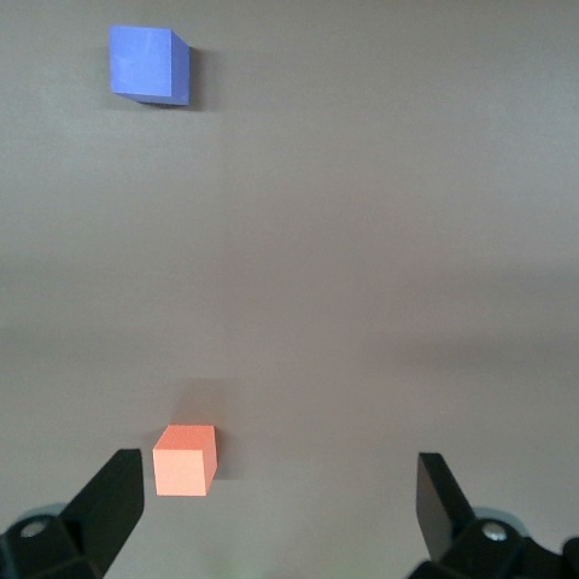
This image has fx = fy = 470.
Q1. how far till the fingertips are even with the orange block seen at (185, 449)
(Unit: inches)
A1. around 14.7 inches

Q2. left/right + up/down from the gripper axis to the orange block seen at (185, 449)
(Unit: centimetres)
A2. 14.1 centimetres to the left, 17.3 centimetres down

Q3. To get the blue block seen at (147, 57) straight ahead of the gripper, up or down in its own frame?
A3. up

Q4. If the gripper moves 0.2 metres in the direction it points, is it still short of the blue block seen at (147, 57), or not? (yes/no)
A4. yes

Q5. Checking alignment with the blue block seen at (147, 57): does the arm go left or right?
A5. left

